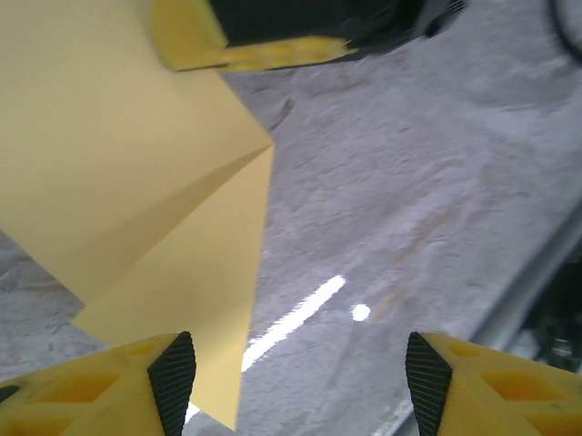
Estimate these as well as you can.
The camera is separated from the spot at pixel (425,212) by 244 millimetres.
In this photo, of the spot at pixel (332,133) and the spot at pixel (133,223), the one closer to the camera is the spot at pixel (133,223).
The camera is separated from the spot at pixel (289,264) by 197 millimetres.
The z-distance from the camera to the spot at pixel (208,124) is 134 millimetres.
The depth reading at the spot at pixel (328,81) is 218 millimetres.
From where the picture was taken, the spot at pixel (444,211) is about 252 millimetres away.
